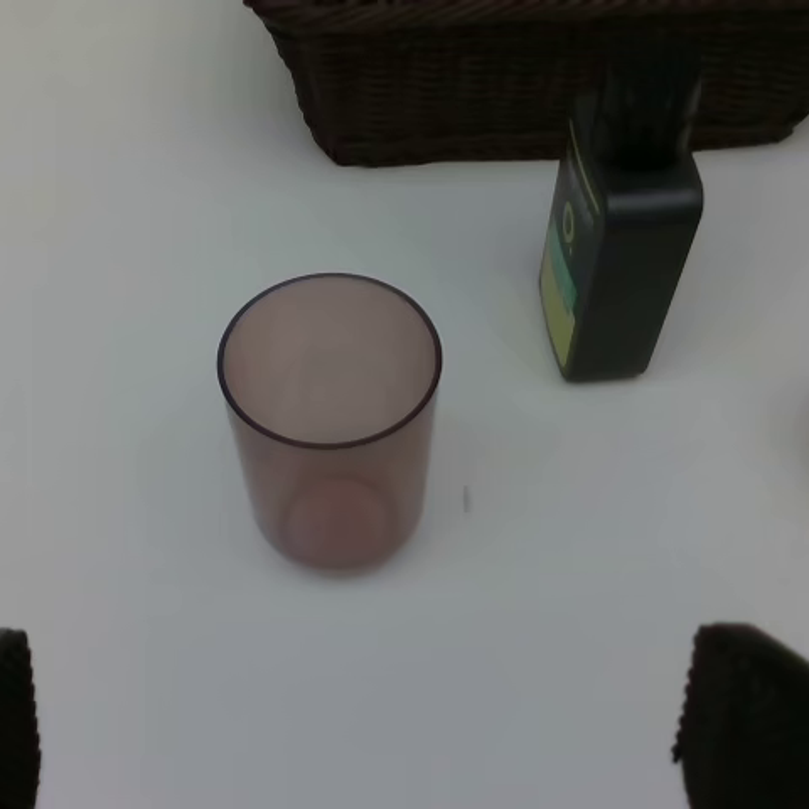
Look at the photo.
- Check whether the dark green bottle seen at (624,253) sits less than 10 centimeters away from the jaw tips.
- no
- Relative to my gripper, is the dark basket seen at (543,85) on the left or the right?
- right
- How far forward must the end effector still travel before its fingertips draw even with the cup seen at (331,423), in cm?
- 23.9 centimeters
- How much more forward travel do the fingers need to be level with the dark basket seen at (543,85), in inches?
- 15.8 inches
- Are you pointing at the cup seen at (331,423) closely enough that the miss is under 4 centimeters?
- no
